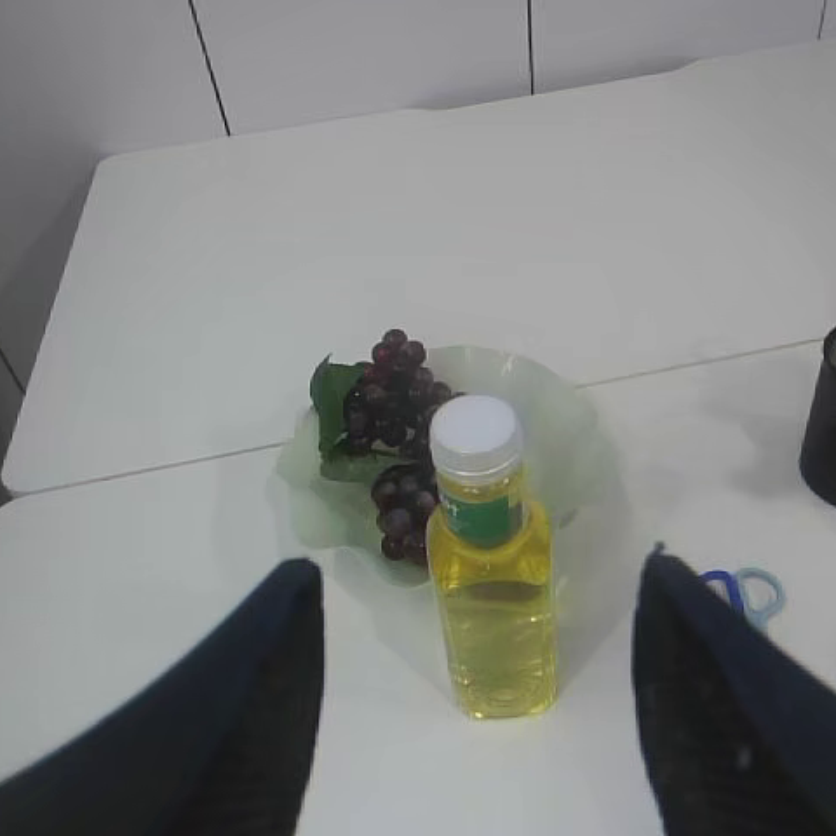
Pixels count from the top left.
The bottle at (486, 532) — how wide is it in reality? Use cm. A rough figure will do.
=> 6 cm.
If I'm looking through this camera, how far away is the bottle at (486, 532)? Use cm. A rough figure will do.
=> 39 cm.
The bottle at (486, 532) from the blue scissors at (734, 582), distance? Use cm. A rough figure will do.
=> 22 cm.
